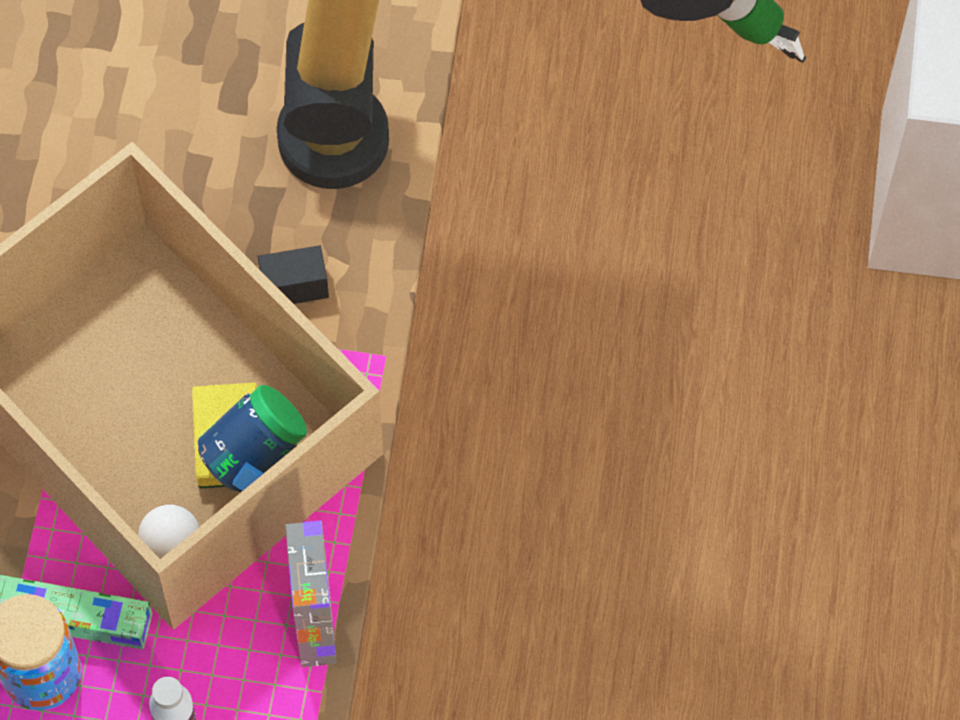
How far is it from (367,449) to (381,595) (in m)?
0.919

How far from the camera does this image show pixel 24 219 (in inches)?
137.94

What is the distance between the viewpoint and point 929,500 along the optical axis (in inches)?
168.86

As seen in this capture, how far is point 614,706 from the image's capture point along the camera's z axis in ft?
13.662

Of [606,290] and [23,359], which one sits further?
[606,290]

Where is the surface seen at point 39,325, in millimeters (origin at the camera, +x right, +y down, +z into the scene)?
(-489, -38, 3445)

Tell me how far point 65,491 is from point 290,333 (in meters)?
0.292

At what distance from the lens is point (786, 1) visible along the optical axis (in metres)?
4.619

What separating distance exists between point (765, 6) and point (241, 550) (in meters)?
0.793

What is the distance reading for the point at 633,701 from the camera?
164.06 inches

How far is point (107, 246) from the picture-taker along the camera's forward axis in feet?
11.377

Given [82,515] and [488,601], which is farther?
[488,601]

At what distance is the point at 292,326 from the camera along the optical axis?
3.289 metres

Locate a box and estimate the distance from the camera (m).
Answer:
[297,273], 3.421 m

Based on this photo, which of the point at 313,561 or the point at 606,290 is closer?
the point at 313,561

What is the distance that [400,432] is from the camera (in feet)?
14.201

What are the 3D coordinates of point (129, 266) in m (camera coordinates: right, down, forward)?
(-0.393, -0.105, 3.476)

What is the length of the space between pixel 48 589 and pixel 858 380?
1.483 meters
